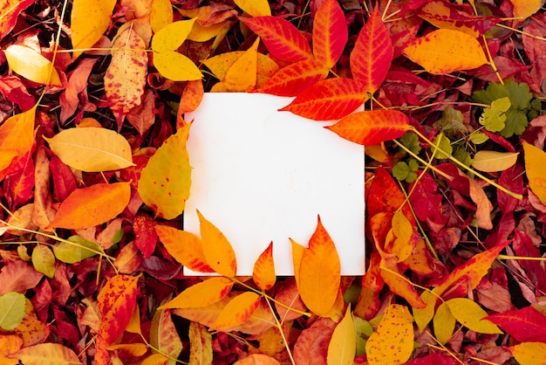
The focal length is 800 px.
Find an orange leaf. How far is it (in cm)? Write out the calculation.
Pixel: (319, 272)
Edge pixels: (318, 314), (319, 217)
Size in the image = sqrt((319 - 318)^2 + (314 - 217)^2) = 97 px
True size: about 7.3 cm
Distance from the camera = focal length * true size / size in the image = 800 * 7.3 / 97 = 60.2 cm
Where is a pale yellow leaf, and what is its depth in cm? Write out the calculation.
Pixel: (92, 149)
Edge pixels: (45, 140), (131, 155)
Size in the image = sqrt((131 - 45)^2 + (155 - 140)^2) = 87 px
True size: about 6.5 cm
Distance from the camera = focal length * true size / size in the image = 800 * 6.5 / 87 = 59.8 cm
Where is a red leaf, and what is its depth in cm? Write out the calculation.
Pixel: (371, 53)
Edge pixels: (368, 92), (376, 7)
Size in the image = sqrt((376 - 368)^2 + (92 - 7)^2) = 85 px
True size: about 6.3 cm
Distance from the camera = focal length * true size / size in the image = 800 * 6.3 / 85 = 59.3 cm
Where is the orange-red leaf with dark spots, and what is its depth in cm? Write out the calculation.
Pixel: (329, 99)
Edge pixels: (280, 109), (365, 91)
Size in the image = sqrt((365 - 280)^2 + (109 - 91)^2) = 87 px
True size: about 6.5 cm
Distance from the camera = focal length * true size / size in the image = 800 * 6.5 / 87 = 59.8 cm
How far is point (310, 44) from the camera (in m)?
0.624
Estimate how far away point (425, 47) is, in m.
0.611
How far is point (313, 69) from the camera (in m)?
0.612
